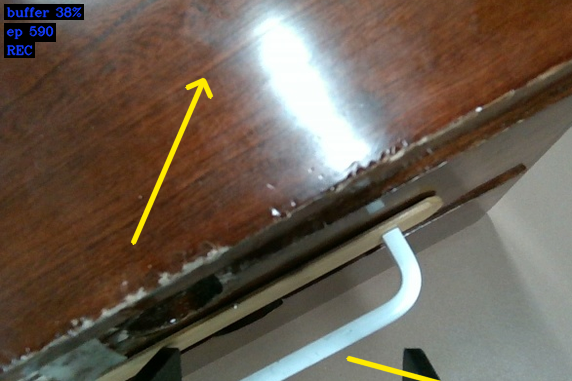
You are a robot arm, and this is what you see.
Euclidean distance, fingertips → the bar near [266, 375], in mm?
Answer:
24 mm
